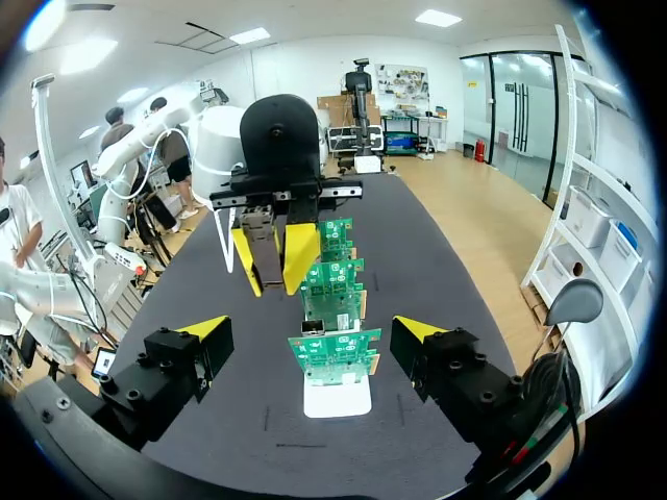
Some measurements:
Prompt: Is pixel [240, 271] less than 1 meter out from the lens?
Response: yes

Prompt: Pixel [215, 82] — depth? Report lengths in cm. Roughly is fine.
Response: It's about 290 centimeters away.

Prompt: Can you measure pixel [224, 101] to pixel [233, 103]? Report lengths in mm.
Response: Approximately 199 millimeters.

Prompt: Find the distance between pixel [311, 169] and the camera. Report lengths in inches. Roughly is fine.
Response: Somewhere near 7 inches.

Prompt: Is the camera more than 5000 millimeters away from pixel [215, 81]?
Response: no

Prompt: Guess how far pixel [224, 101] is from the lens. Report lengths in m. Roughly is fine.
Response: 3.13 meters or so.

